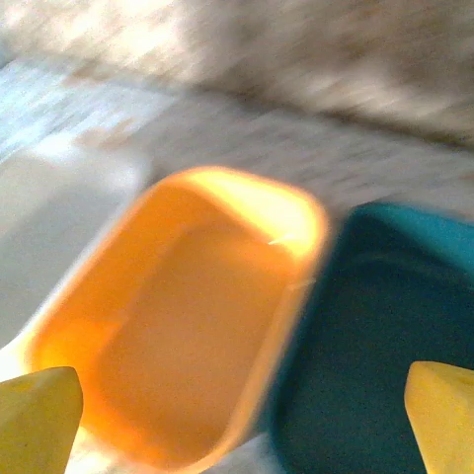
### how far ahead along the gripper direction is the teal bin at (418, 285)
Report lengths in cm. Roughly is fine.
about 23 centimeters

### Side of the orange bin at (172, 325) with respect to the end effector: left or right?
left

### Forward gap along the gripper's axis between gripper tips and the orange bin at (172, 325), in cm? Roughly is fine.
about 20 centimeters

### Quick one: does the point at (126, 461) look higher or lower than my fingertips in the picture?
lower

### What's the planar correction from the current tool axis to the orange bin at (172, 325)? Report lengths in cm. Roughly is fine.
6 centimeters to the left and 14 centimeters down

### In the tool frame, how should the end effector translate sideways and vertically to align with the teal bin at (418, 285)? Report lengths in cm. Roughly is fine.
16 centimeters to the right and 12 centimeters down

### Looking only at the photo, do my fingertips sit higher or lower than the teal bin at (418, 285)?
lower

